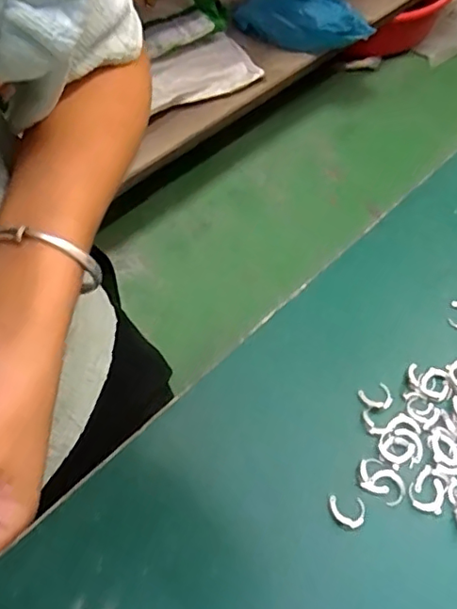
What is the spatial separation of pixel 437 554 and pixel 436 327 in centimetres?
9.9

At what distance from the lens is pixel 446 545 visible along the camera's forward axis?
0.784 ft

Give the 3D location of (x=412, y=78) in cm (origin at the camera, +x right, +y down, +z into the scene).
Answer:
(46.9, -57.7, 134.1)

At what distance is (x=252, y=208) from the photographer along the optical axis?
4.003 ft

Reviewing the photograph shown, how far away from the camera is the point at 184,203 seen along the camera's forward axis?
1234mm

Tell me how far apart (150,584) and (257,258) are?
94.5 centimetres

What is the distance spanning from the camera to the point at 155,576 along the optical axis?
23.9 centimetres

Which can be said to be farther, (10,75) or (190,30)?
(190,30)

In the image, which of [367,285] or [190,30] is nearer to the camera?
[367,285]

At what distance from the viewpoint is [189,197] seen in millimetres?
1245

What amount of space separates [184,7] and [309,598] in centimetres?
109.0

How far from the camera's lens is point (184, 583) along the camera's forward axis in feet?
0.782

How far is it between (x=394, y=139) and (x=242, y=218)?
0.412 meters

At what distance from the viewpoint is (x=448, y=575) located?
0.770 feet

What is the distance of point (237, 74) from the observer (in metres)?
1.075

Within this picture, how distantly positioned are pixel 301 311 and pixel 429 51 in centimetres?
134.2

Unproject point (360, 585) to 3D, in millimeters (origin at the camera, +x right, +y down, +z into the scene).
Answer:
(51, 106, 235)

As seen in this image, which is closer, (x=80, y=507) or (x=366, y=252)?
(x=80, y=507)

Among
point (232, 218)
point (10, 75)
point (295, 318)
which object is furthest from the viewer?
point (232, 218)

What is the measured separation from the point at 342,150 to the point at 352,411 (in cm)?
112.6

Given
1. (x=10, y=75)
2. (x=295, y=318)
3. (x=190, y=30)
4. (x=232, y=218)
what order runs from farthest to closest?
1. (x=232, y=218)
2. (x=190, y=30)
3. (x=295, y=318)
4. (x=10, y=75)

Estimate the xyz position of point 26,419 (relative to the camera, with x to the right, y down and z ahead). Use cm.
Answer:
(-8.5, 4.7, 24.5)

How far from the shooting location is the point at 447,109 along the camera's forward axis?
1291 millimetres
